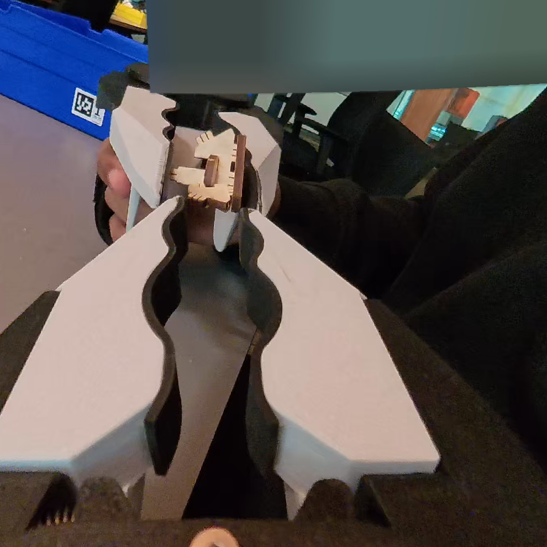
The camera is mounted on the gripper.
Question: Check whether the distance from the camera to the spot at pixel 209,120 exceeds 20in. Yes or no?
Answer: No.

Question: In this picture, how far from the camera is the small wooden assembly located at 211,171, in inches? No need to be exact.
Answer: 6in.

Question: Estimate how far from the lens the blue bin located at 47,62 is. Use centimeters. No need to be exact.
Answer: 46cm.

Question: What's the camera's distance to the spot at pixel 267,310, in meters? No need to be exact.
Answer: 0.10m.

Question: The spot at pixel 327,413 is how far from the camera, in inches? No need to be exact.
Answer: 3in.

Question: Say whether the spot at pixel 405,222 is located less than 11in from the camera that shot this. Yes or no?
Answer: No.

